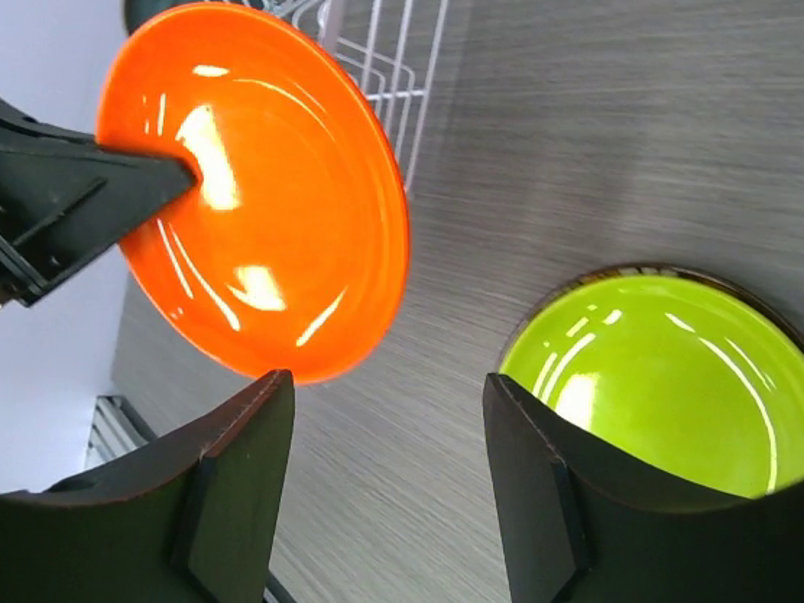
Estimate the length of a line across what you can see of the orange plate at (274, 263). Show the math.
Actual size ≈ 14.1 cm
Edge pixels: (214, 5), (299, 380)
Size in the image = √((299 − 214)² + (380 − 5)²) = 385 px
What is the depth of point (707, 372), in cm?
23.4
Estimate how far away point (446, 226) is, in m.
0.362
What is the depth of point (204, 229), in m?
0.250
